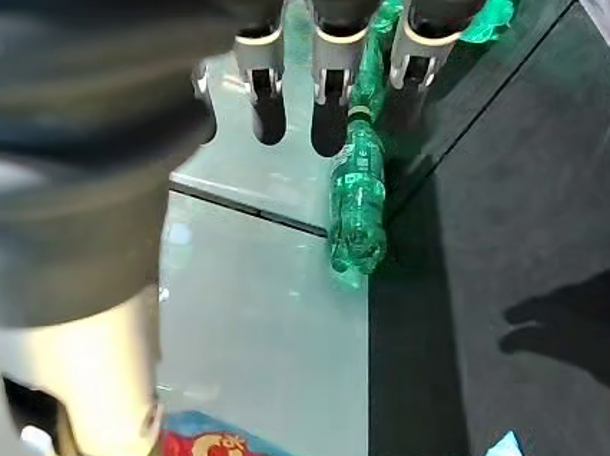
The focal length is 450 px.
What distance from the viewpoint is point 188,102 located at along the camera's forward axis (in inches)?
2.59

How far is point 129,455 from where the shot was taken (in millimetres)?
117

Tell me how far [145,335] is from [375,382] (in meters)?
0.489

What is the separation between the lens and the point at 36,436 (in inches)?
3.98

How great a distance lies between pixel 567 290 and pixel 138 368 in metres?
0.298

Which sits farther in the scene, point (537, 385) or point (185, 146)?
point (537, 385)

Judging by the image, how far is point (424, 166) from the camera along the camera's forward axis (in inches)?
22.39

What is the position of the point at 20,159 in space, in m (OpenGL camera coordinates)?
(-0.036, 0.009, -0.055)

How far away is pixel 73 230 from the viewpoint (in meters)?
0.066

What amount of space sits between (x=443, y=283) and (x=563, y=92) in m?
0.190

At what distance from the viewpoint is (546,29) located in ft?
1.349

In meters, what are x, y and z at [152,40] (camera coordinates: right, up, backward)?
(-0.018, 0.022, -0.051)

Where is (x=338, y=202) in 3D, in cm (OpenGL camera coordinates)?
(4.5, 3.5, -62.9)

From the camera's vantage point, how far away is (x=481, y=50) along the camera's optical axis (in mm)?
504

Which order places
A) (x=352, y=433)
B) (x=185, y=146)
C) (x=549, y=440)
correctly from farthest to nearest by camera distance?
(x=352, y=433), (x=549, y=440), (x=185, y=146)

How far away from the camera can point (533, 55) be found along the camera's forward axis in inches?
16.53

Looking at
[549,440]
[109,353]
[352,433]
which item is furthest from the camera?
[352,433]

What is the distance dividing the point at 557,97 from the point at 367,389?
365 mm

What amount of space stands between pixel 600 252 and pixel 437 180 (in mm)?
239

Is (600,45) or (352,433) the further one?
(352,433)

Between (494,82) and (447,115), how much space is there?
3.14 inches

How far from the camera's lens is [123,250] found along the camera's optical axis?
7.5 cm

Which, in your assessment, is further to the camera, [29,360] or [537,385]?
[537,385]
